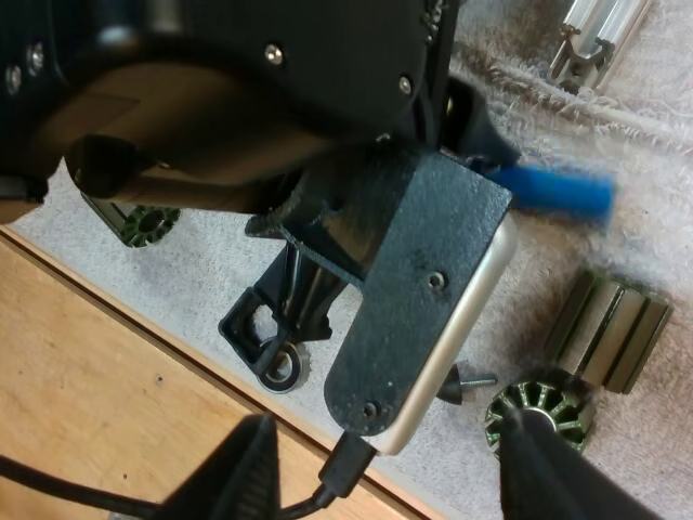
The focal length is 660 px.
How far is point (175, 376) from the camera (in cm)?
39.9
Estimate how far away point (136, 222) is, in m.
0.375
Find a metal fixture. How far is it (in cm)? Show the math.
Location: (598, 29)
Opposite edges: (564, 20), (622, 52)
Size in pixels = √((622 - 564)² + (52 - 20)²) = 66 px
Physical size ≈ 2.9 cm
Depth = focal length · physical size / size in pixels = 660 · 2.9 / 66 = 29.0 cm
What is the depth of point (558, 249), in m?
0.303
